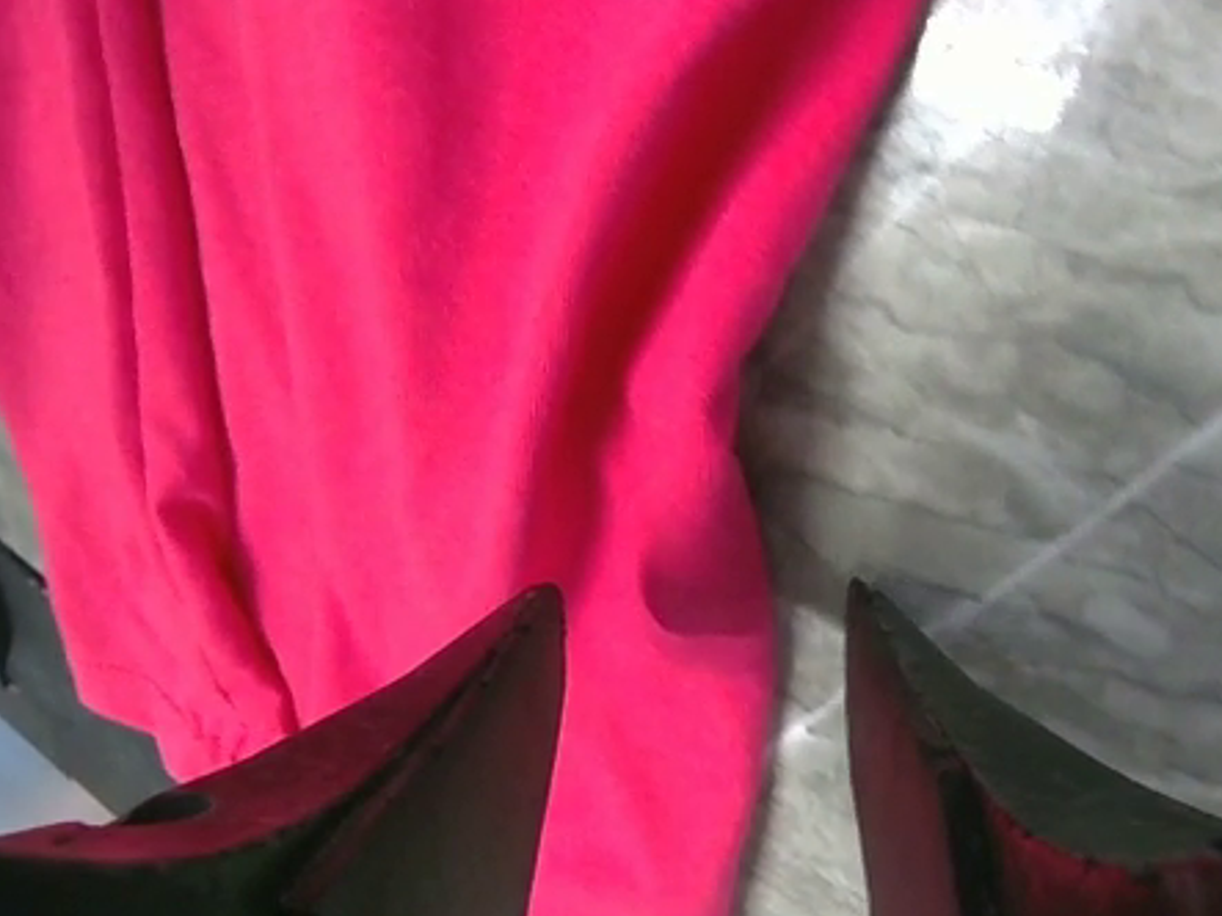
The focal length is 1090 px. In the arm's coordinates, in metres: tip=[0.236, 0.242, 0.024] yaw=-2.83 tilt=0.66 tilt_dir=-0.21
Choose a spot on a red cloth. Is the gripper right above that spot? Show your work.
Red cloth: at (390, 164)
Going straight down, the gripper lands at: (710, 602)
Offset right in the image ≈ -0.036 m
Offset up in the image ≈ 0.059 m
Image right, in the arm's axes = (cos(yaw), sin(yaw)) = (cos(-2.83), sin(-2.83)) = (-0.952, -0.307)
Image up, in the arm's axes = (-sin(yaw), cos(yaw)) = (0.307, -0.952)
Move = offset right × image right + offset up × image up = -0.036 × (-0.952, -0.307) + 0.059 × (0.307, -0.952) = (0.052, -0.045) m
Goal = tip + move = (0.236, 0.242) + (0.052, -0.045) = (0.288, 0.197) m
Distance to move = √(0.052² + (-0.045)²) = 0.069 m
Lined up (within 0.02 m)? 0.069 ≥ 0.02, so no
